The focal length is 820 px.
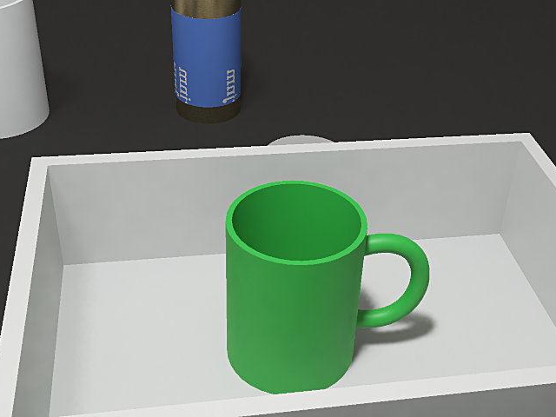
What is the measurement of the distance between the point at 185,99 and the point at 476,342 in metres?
0.311

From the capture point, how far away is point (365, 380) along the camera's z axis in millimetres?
432

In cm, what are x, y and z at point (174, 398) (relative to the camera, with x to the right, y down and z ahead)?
(-5.3, 9.7, 41.9)

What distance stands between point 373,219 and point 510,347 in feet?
0.387

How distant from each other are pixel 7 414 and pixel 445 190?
0.984 feet

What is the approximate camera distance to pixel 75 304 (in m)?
0.474

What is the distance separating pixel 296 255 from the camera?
452 millimetres

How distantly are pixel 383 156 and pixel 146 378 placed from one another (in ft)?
0.619

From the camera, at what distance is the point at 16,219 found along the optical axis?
0.543 meters

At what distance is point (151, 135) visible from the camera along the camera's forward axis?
2.087 ft

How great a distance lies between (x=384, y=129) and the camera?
65.5 centimetres

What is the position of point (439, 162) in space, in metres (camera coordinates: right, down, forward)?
(0.099, -0.028, 0.499)

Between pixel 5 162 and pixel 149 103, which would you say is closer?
pixel 5 162

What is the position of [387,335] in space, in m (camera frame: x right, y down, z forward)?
(0.062, 0.072, 0.459)

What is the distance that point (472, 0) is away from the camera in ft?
2.928

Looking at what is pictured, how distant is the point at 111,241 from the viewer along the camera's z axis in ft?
1.631

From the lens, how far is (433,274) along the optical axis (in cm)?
50.4

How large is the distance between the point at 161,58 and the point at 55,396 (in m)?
0.402

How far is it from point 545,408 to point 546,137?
35.3cm
